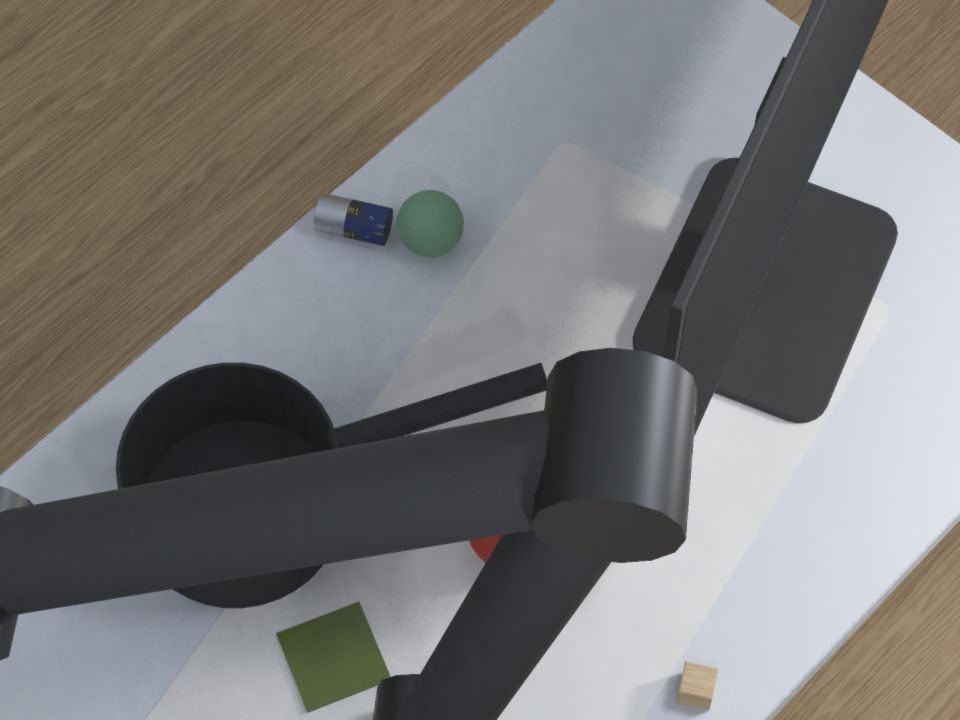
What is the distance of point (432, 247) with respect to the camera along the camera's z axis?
1871 millimetres

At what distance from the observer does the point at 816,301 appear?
1.876 meters

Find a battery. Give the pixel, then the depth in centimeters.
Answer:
[353,219], 189.0 centimeters

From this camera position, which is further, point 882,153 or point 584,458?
point 882,153

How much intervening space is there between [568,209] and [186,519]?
84.4cm

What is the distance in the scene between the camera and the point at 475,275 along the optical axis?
189.9 centimetres

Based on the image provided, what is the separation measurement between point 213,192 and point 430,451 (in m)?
1.626

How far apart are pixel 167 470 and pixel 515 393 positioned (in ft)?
0.984

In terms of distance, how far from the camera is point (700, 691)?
1699mm

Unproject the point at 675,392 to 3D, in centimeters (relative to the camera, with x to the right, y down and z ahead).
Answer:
(9.3, 1.5, 107.4)

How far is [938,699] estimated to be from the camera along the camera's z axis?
2.383 metres

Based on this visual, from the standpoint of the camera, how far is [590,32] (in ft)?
6.622

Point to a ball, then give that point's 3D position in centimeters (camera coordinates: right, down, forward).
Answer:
[430, 223], at (-4.1, -11.3, 186.2)

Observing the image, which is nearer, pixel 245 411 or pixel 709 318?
pixel 709 318

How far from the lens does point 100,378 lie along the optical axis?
2563 millimetres

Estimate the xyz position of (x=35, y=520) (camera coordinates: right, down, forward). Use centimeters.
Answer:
(-23.4, 8.5, 118.7)

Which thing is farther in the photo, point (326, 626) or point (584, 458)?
point (326, 626)

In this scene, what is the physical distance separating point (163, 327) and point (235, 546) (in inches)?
58.39

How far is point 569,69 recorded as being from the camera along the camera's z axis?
1999 mm
